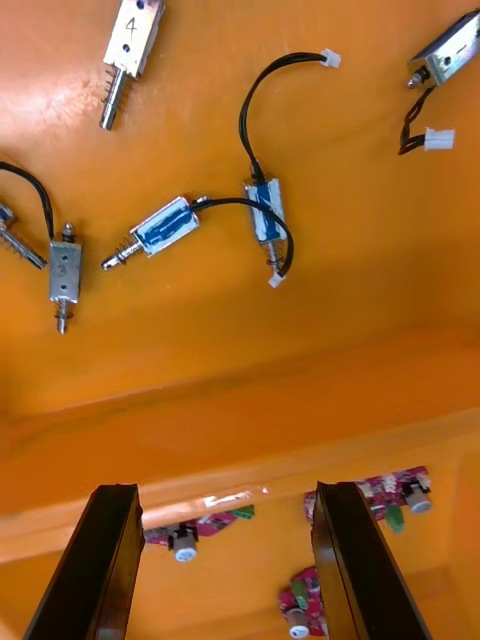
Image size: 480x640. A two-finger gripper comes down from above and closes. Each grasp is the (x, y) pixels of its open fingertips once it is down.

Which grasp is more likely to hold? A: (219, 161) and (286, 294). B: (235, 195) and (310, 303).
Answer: A

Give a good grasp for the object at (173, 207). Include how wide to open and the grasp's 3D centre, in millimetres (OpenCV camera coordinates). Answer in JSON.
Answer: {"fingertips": [[184, 162], [321, 191]], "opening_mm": 67, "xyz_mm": [12, -62, 183]}

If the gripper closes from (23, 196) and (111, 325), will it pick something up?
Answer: Yes

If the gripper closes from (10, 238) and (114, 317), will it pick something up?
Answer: No

